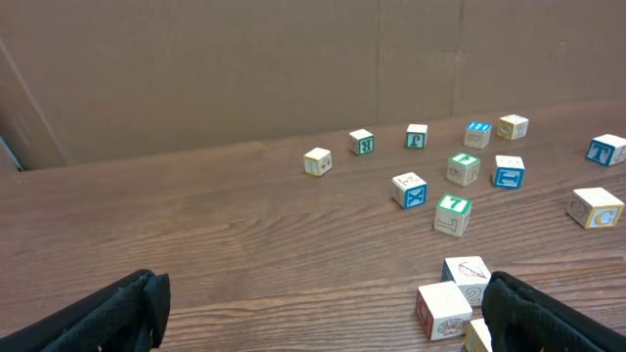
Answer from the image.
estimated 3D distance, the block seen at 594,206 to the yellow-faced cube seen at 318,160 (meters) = 0.32
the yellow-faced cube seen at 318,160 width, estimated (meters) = 0.04
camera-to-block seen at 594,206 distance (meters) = 0.31
